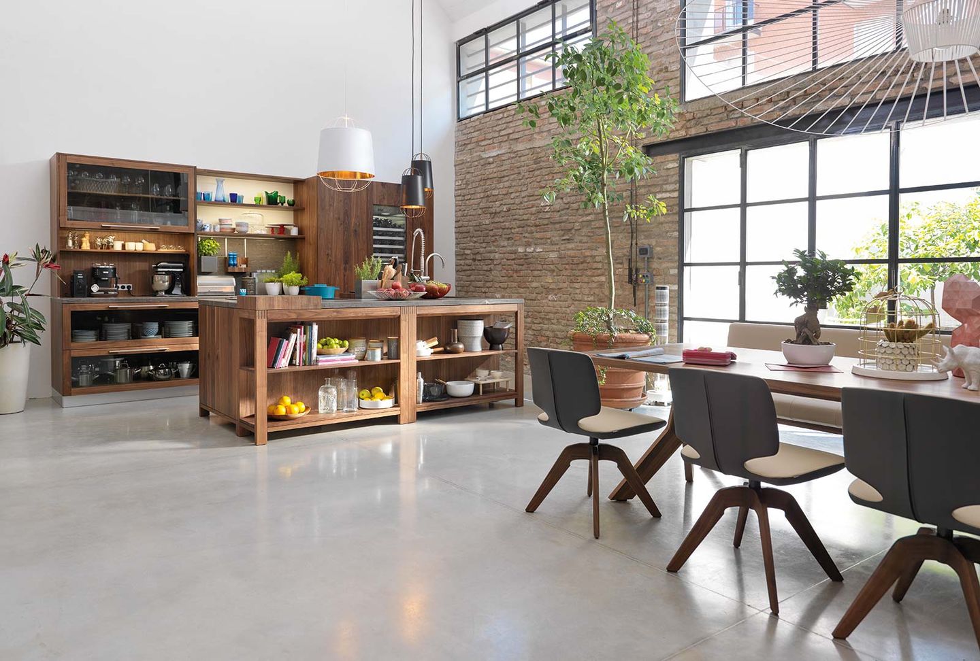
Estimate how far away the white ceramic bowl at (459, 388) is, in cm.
597.7
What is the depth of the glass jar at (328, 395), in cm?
532.0
